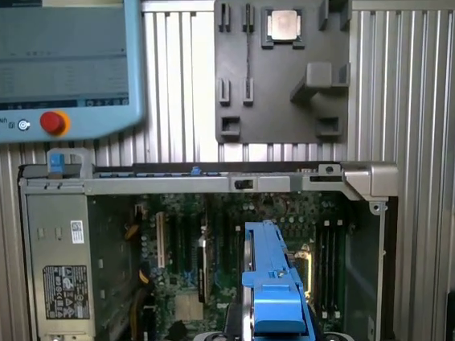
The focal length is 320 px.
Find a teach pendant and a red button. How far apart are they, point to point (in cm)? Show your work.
Teach pendant: at (60, 70), depth ≈ 45.9 cm
Red button: at (52, 123), depth ≈ 43.8 cm
Offset across the image ≈ 8.3 cm
Depth offset = 45.9 − 43.8 = 2.1 cm
Straight-line distance = √(offset across the image² + depth offset²) = √(8.3² + 2.1²) = 8.6 cm
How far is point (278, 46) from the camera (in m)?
0.484
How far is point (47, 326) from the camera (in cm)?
36.0
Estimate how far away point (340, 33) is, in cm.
48.4
